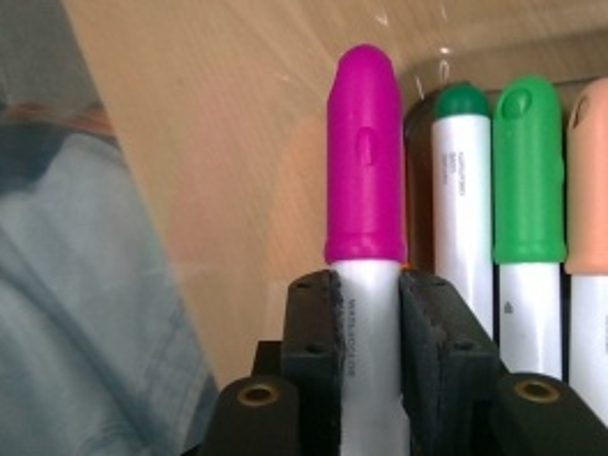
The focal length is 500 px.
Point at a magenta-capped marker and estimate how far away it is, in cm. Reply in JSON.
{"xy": [367, 233], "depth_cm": 9.5}
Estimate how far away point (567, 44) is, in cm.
14.0
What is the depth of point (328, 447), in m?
0.076
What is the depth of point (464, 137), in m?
0.126
